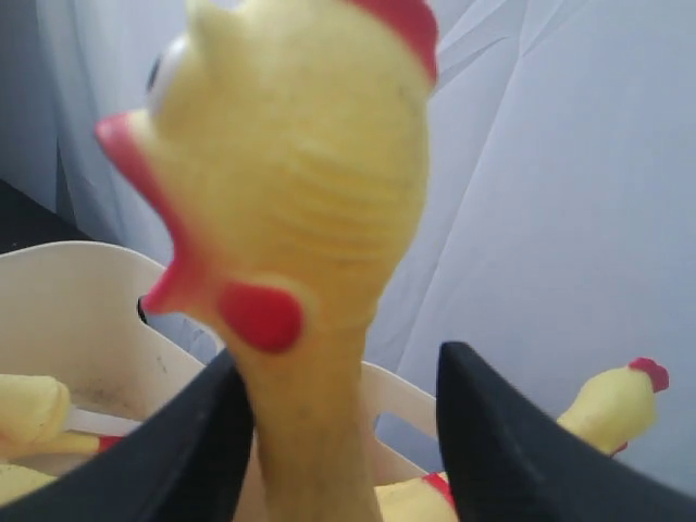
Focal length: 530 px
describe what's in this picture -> A yellow rubber chicken with red details is up close between two dark gripper fingers, with more of them in and around a cream tub behind it and a pale sheet-like backdrop.
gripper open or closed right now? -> The gripper's fingers are apart, with a yellow toy's neck between them.
Depth estimate for the cream tub wall at pixel (x=65, y=283), please. (Unit: m) Leave out the unit. -> 0.389
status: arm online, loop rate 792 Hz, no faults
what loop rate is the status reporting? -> It's reporting 792 Hz.
Determine whether the point at (x=644, y=442) is positioned farther from the camera than the point at (x=57, y=90). -> nope
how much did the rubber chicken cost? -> Can't tell from the photo.
Next: the point at (x=647, y=109) or the point at (x=449, y=414), which is closer to the camera? -> point at (x=449, y=414)
Could you estimate how far the point at (x=248, y=368) is from the camera? (Unit: m) Leave out the unit. -> 0.094
